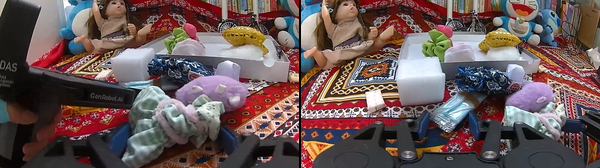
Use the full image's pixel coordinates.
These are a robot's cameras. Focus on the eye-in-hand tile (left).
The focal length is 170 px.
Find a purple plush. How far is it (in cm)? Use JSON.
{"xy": [211, 90], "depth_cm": 15.6}
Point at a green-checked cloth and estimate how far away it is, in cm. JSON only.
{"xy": [170, 123], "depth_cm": 11.9}
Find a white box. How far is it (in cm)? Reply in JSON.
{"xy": [250, 67], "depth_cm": 24.5}
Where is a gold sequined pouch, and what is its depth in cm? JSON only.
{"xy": [243, 36], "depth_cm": 27.3}
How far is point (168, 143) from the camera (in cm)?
12.4
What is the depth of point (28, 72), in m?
0.097
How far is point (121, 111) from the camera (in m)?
0.213
